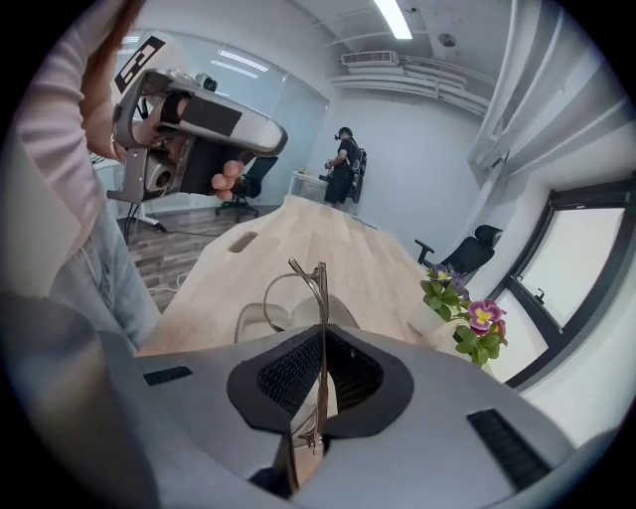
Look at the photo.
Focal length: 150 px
Compared with the spot at [394, 304], is the spot at [417, 289] closer to the camera?
A) Yes B) No
B
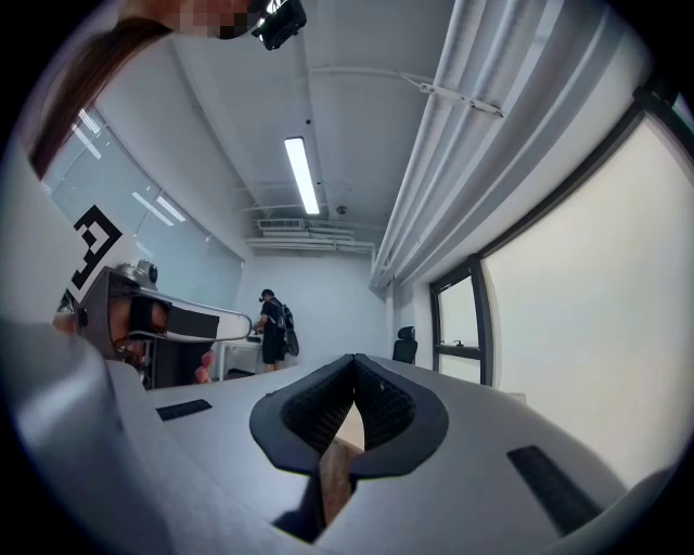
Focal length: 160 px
Compared with the spot at [499, 281], is the spot at [208, 217] closer to the camera?
A) No B) Yes
A
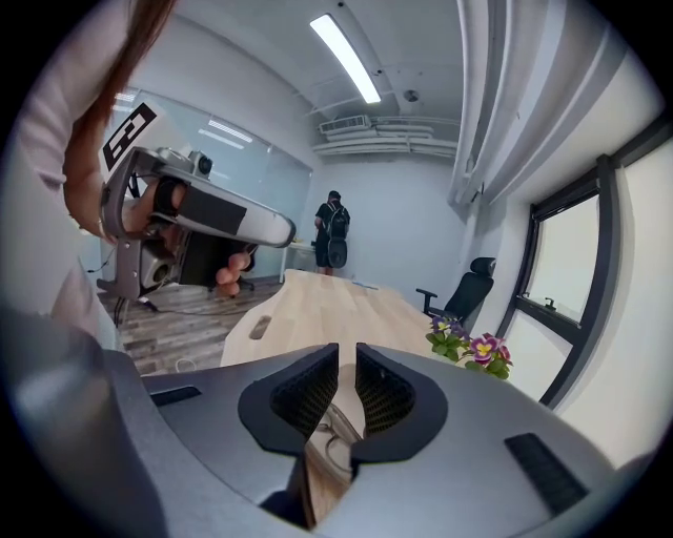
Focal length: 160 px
Compared with the spot at [456, 244], is the spot at [322, 121] closer to the camera?
A) No B) Yes
A
